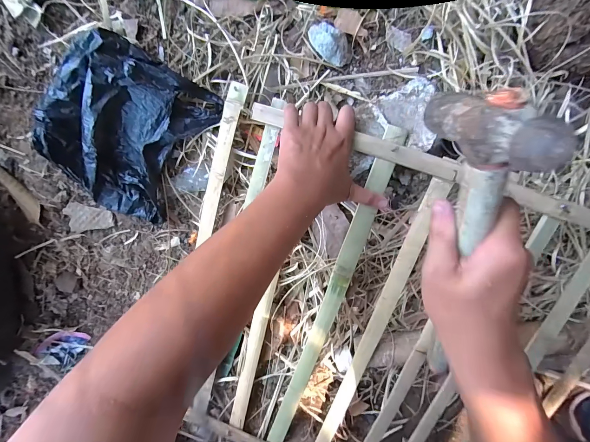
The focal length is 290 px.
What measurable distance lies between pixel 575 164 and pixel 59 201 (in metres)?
0.72

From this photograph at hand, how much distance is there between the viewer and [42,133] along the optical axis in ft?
1.26

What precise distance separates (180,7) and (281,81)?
0.586 ft

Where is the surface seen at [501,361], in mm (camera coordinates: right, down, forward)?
(143, 98, 204)

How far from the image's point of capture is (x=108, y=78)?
13.91 inches

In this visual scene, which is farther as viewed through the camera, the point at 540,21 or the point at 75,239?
the point at 75,239

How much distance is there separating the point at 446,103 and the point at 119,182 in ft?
1.35

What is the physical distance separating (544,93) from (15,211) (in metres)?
0.77

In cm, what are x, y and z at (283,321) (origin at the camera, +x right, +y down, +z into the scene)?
(-1.8, 15.2, 44.6)

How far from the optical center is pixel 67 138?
40.1 centimetres

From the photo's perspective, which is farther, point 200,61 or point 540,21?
point 200,61

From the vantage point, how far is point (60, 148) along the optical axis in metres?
0.40

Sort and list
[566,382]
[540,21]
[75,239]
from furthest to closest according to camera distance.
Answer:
[75,239] → [566,382] → [540,21]

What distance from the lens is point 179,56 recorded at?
1.379 ft

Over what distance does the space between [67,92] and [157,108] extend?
0.344 feet

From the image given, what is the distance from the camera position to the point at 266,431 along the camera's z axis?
464mm

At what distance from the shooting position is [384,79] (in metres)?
0.41

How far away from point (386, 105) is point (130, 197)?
14.68 inches

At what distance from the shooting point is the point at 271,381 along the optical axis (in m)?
0.47

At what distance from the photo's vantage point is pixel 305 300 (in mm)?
449

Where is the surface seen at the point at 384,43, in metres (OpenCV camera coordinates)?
(0.123, -0.245, 0.404)

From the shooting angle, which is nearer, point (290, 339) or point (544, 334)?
point (544, 334)

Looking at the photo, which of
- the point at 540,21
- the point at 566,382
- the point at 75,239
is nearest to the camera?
the point at 540,21
